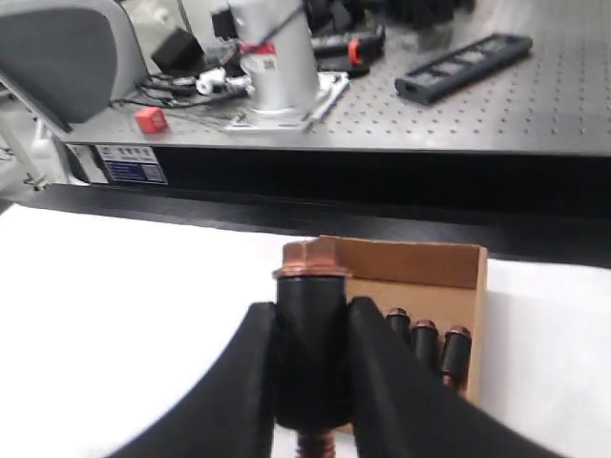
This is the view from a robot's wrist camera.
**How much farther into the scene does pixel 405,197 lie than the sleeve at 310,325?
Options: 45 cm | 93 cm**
45 cm

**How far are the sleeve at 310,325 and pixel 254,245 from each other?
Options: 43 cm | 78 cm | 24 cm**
43 cm

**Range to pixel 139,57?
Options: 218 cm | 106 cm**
106 cm

